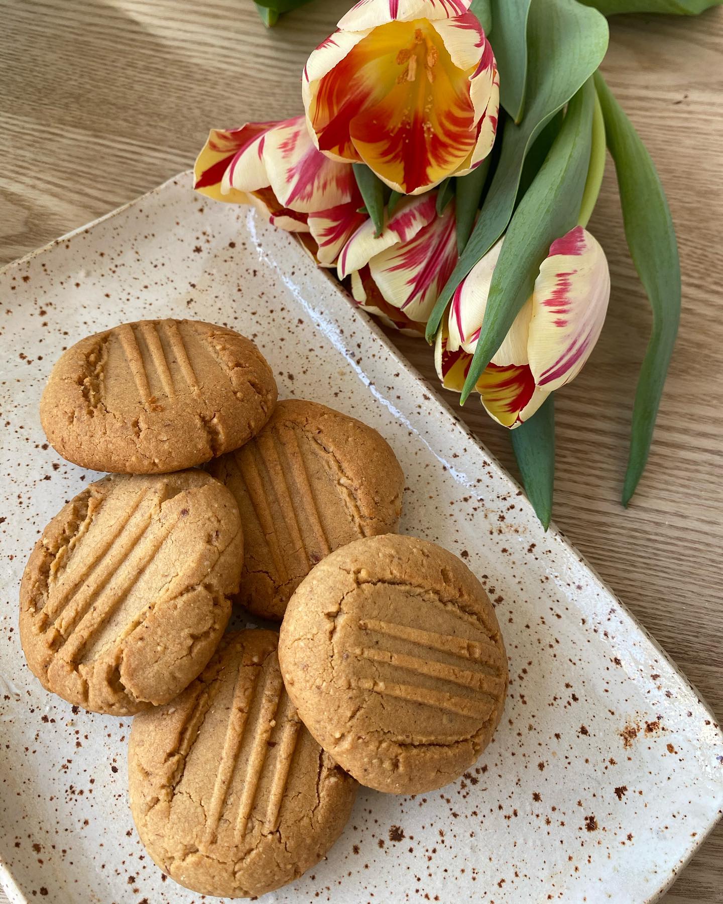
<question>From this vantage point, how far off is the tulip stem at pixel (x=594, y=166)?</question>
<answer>~28.5 centimetres.</answer>
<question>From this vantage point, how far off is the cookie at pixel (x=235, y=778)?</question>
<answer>~25.5 centimetres.</answer>
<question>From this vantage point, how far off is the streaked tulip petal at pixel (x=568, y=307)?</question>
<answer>~25.3 centimetres.</answer>
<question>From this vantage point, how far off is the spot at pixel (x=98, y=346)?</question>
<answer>~28.1 centimetres.</answer>
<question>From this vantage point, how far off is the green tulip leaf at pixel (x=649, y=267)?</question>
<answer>~29.4 centimetres.</answer>
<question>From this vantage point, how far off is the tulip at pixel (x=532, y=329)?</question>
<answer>~25.4 centimetres.</answer>
